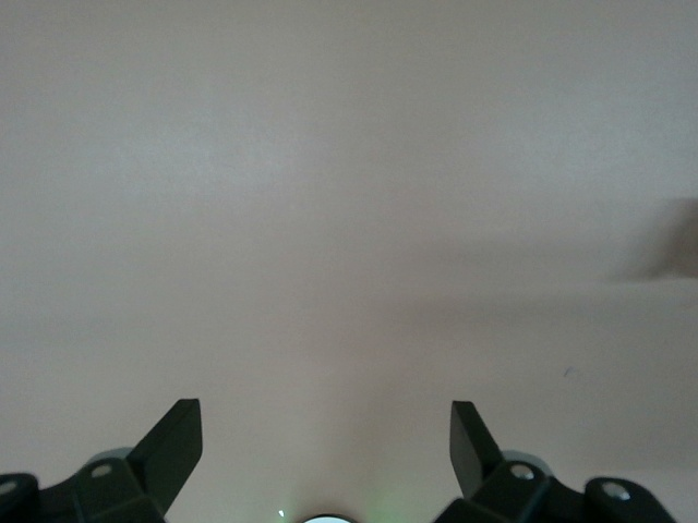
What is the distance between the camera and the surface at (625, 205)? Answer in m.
Approximately 0.613 m
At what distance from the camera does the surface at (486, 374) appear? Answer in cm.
Approximately 65.5 cm
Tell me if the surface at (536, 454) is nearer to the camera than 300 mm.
No
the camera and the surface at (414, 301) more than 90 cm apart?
No
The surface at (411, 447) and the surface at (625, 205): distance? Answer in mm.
Approximately 491 mm
